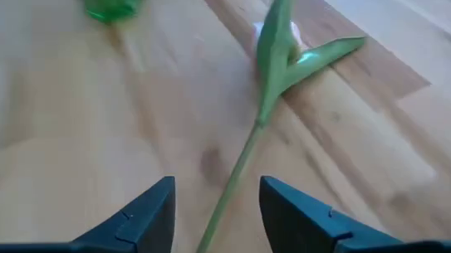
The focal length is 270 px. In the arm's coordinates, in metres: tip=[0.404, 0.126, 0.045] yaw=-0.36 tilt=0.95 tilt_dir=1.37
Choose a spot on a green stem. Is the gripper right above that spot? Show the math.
Green stem: pixel (228, 192)
Going straight down, the gripper lands at: (235, 224)
Offset right in the image ≈ -0.003 m
Offset up in the image ≈ 0.019 m
Image right, in the arm's axes = (cos(yaw), sin(yaw)) = (cos(-0.36), sin(-0.36)) = (0.936, -0.352)
Image up, in the arm's axes = (-sin(yaw), cos(yaw)) = (0.352, 0.936)
Move = offset right · image right + offset up · image up = -0.003 · (0.936, -0.352) + 0.019 · (0.352, 0.936) = (0.004, 0.019) m
Target = tip + move = (0.404, 0.126) + (0.004, 0.019) = (0.408, 0.145) m
Length of the move = √(0.004² + 0.019²) = 0.019 m
Lined up (within 0.02 m)? 0.019 < 0.02, so yes
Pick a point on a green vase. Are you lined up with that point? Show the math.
Green vase: pixel (110, 5)
Going straight down, the gripper lands at: (235, 224)
Offset right in the image ≈ -0.103 m
Offset up in the image ≈ 0.212 m
Image right, in the arm's axes = (cos(yaw), sin(yaw)) = (cos(-0.36), sin(-0.36)) = (0.936, -0.352)
Image up, in the arm's axes = (-sin(yaw), cos(yaw)) = (0.352, 0.936)
Move = offset right · image right + offset up · image up = -0.103 · (0.936, -0.352) + 0.212 · (0.352, 0.936) = (-0.022, 0.235) m
Target = tip + move = (0.404, 0.126) + (-0.022, 0.235) = (0.382, 0.361) m
Length of the move = √((-0.022)² + 0.235²) = 0.236 m
Lined up (within 0.02 m)? 0.236 ≥ 0.02, so no
